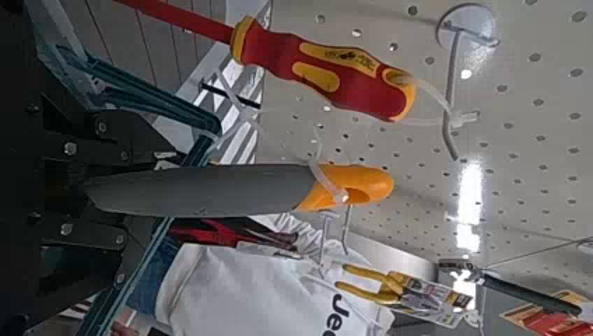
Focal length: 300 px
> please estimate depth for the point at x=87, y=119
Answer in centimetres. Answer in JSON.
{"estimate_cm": 10.1}
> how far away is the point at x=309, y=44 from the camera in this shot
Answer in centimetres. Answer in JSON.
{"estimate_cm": 15.7}
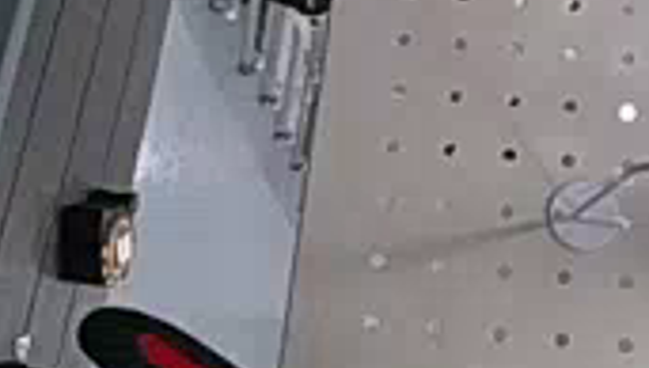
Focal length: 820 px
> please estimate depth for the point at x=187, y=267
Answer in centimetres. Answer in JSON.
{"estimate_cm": 206.8}
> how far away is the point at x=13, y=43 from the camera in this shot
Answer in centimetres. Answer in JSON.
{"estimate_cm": 34.6}
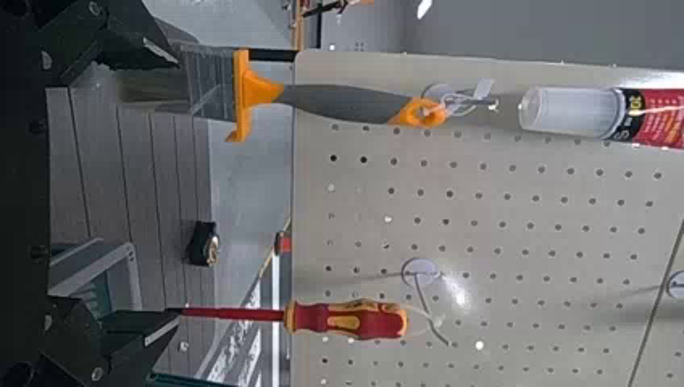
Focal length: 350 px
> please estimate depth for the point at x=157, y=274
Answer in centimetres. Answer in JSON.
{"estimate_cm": 62.5}
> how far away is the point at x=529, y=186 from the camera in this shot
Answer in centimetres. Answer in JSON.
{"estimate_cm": 34.3}
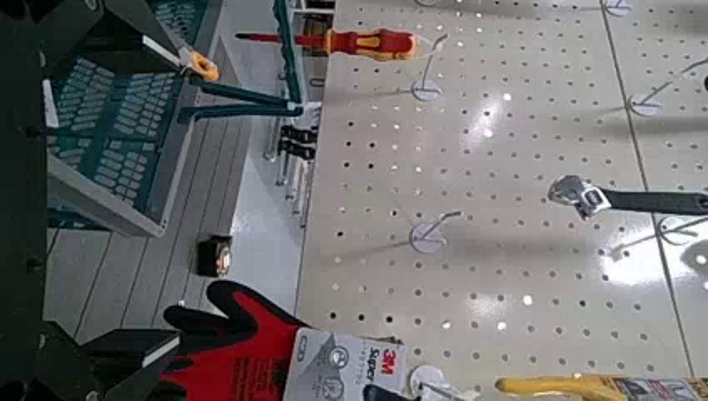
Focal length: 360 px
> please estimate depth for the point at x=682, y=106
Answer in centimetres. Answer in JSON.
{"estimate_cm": 46.9}
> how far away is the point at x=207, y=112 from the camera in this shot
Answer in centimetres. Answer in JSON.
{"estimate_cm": 36.1}
